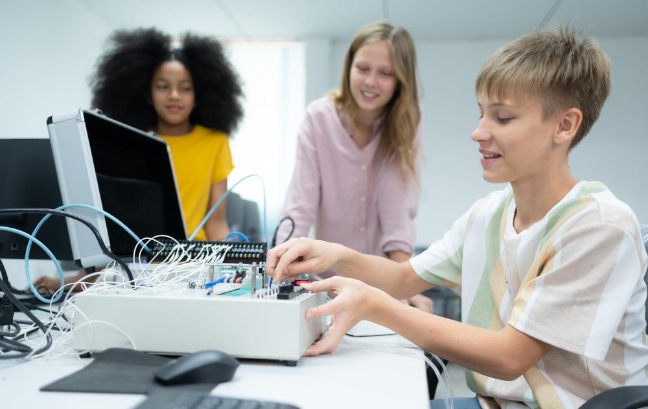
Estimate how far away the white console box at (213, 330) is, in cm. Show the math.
Endpoints: (72, 317), (325, 327)
Real size ≈ 31.8 cm
Size in pixels = √((325 - 72)² + (327 - 317)²) = 253 px
Focal length ≈ 510 px
Distance = focal length · real size / size in pixels = 510 · 31.8 / 253 = 64.1 cm
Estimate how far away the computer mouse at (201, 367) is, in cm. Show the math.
Endpoints: (155, 371), (237, 367)
Real size ≈ 8.9 cm
Size in pixels = √((237 - 155)² + (371 - 367)²) = 82 px
Distance = focal length · real size / size in pixels = 510 · 8.9 / 82 = 55.4 cm
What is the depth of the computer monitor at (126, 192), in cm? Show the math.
Endpoints: (76, 112), (106, 264)
Real size ≈ 31.4 cm
Size in pixels = √((106 - 76)² + (264 - 112)²) = 155 px
Distance = focal length · real size / size in pixels = 510 · 31.4 / 155 = 103.3 cm
